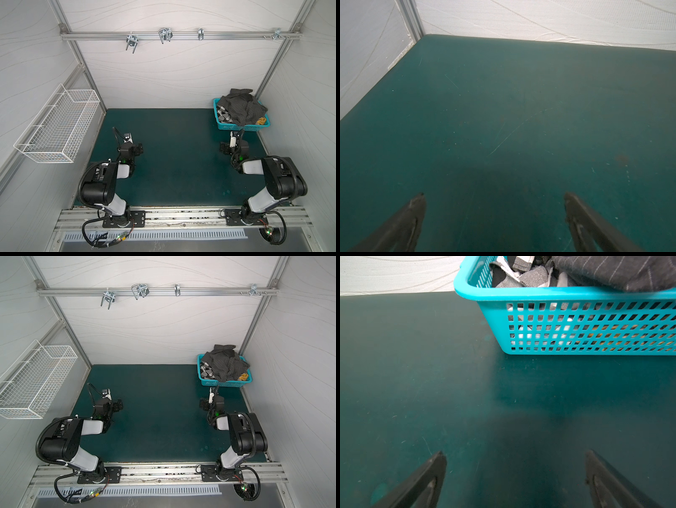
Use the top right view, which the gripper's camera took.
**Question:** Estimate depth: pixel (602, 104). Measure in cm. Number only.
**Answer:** 24.4

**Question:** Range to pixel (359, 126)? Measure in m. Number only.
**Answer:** 0.196

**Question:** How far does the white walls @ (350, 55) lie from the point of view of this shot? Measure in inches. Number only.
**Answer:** 9.0

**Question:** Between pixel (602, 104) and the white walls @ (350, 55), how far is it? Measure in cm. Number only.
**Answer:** 44.6

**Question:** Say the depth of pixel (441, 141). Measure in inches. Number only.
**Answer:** 7.3

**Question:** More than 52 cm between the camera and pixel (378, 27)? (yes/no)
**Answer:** No

